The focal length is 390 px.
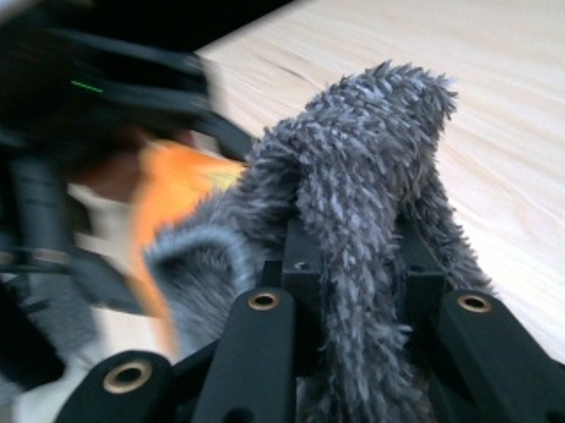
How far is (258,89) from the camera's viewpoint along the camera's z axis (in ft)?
1.392

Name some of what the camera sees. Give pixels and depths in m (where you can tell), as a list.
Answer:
- table (555,133): 0.255 m
- orange plush toy (173,187)
- grey fuzzy cloth (359,185): 0.075 m

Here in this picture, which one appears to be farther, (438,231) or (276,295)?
(438,231)

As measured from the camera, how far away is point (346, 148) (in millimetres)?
75

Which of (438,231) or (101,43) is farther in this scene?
(101,43)

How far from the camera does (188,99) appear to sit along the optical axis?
18.0cm

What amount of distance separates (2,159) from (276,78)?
310mm

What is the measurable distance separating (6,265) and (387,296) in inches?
6.14

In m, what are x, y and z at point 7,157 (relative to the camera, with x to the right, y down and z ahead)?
(-0.117, -0.023, 0.171)

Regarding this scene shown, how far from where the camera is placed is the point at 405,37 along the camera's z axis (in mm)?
412

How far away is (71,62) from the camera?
17.5 cm

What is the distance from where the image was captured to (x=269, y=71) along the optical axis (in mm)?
447

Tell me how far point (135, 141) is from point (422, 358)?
17.1 cm

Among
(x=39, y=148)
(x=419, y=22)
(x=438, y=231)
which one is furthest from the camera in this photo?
(x=419, y=22)

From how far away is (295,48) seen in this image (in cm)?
47.1

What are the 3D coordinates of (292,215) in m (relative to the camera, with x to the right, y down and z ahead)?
(0.002, 0.001, 0.086)

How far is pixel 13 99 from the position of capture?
0.542ft

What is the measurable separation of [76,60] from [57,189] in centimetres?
5.9
